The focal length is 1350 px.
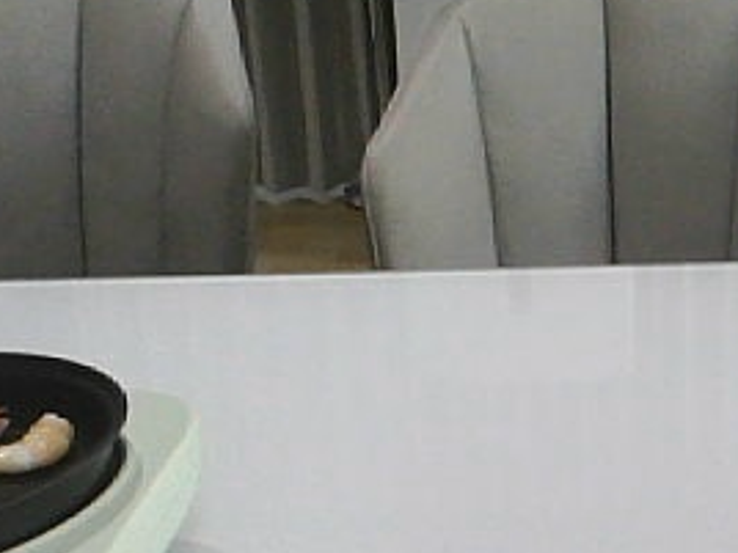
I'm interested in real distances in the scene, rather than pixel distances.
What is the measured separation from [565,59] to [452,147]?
151 millimetres

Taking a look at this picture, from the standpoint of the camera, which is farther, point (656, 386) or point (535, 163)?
point (535, 163)

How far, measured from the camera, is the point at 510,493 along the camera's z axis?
0.599 m

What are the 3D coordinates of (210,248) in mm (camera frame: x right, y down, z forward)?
(-175, -30, 1563)

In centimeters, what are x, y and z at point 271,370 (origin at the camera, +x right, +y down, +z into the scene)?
(-5.4, 5.3, 77.3)

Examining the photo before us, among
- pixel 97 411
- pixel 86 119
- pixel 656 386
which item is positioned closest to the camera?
pixel 97 411

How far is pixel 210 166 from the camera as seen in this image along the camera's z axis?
1537mm

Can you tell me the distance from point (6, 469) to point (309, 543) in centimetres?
12.4

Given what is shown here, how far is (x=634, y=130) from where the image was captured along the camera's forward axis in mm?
1319

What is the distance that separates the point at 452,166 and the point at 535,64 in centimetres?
13.7

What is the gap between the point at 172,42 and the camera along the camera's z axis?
1603 mm

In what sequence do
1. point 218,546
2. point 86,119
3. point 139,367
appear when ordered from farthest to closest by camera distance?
1. point 86,119
2. point 139,367
3. point 218,546

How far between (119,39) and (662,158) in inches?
26.83

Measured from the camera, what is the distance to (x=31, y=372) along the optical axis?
574 millimetres

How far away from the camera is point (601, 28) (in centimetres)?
134.2

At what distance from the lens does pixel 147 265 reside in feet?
5.404

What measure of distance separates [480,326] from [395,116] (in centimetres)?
48.9

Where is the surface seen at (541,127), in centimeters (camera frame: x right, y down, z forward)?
(16.8, -14.6, 132.3)

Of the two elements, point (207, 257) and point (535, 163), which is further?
point (207, 257)

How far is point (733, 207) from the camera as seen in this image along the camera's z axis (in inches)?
50.00

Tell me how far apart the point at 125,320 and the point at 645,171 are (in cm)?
62.4

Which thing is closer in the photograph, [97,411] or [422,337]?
[97,411]

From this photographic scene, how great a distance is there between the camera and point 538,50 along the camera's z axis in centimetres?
132.9
